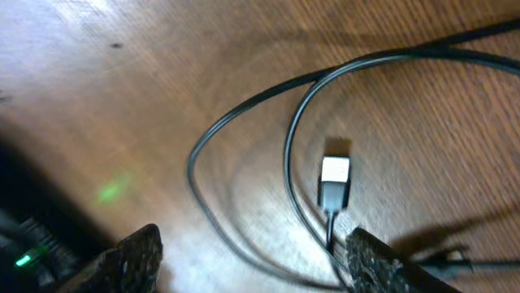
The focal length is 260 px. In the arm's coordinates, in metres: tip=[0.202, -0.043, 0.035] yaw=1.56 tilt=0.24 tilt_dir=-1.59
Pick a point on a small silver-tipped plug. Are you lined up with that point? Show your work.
Small silver-tipped plug: pixel (335, 181)
Going straight down, the gripper lands at: (280, 174)
Gap right in the picture ≈ 0.027 m
Gap up in the picture ≈ 0.005 m (measured in the arm's xy plane; from this camera angle, the point appears below the landing spot)
Picture right, in the arm's axes = (cos(yaw), sin(yaw)) = (cos(1.56), sin(1.56)) = (0.011, 1.000)
Picture up, in the arm's axes = (-sin(yaw), cos(yaw)) = (-1.000, 0.011)
Move = gap right × picture right + gap up × picture up = 0.027 × (0.011, 1.000) + 0.005 × (-1.000, 0.011) = (-0.005, 0.027) m
New position = tip + move = (0.202, -0.043) + (-0.005, 0.027) = (0.197, -0.016) m
Length of the move = √((-0.005)² + 0.027²) = 0.027 m
Lined up (within 0.02 m)? 0.027 ≥ 0.02, so no
